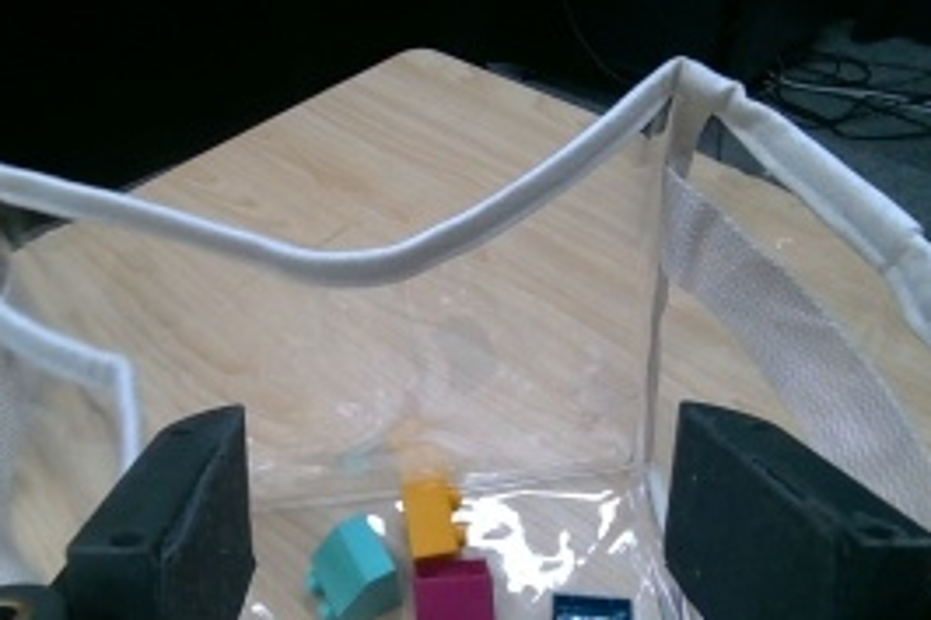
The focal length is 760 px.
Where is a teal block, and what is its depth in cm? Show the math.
Location: (351, 576)
Edges: (329, 533), (371, 618)
Apparent size = sqrt((371 - 329)^2 + (618 - 533)^2) = 95 px
True size: about 3.9 cm
Distance from the camera = focal length * true size / apparent size = 760 * 3.9 / 95 = 31.2 cm
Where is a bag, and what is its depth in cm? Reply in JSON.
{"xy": [449, 348], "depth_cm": 42.9}
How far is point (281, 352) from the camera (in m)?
0.438
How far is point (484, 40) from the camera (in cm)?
159.9
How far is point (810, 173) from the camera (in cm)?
17.5
